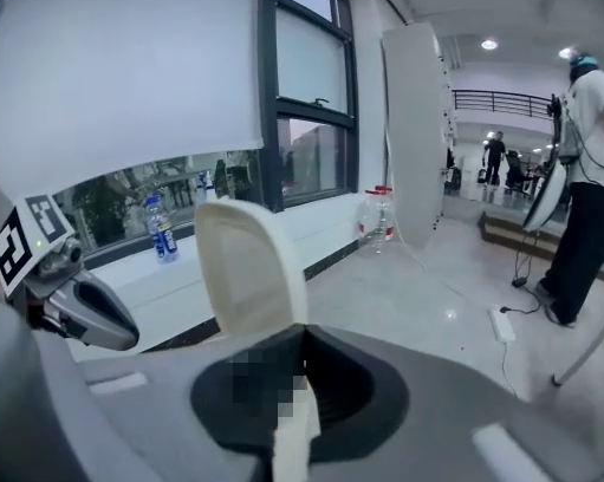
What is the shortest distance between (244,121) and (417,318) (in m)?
1.406

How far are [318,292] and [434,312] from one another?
61.9cm

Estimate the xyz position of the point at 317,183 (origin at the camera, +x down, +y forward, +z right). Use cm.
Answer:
(-49.4, 148.7, 13.2)

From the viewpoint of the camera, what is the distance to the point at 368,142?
1402 mm

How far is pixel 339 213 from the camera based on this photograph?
44.78 inches

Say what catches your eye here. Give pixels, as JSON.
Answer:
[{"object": "lid", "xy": [245, 266]}, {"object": "person", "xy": [590, 171]}]

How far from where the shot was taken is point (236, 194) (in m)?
1.041

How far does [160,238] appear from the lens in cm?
54.3

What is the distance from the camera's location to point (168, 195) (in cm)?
79.6

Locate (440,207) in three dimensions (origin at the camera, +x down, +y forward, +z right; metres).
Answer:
(-0.334, 1.512, 1.395)

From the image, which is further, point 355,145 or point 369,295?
point 355,145

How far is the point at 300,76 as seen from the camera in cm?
99.8

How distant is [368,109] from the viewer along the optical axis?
128.2cm

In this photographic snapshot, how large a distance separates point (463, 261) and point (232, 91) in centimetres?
195.2

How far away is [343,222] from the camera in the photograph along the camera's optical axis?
3.884ft

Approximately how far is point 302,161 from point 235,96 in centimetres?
65.6

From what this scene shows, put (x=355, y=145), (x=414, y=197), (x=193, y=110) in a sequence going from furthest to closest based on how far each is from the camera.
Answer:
(x=355, y=145)
(x=414, y=197)
(x=193, y=110)

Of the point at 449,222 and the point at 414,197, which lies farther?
the point at 449,222
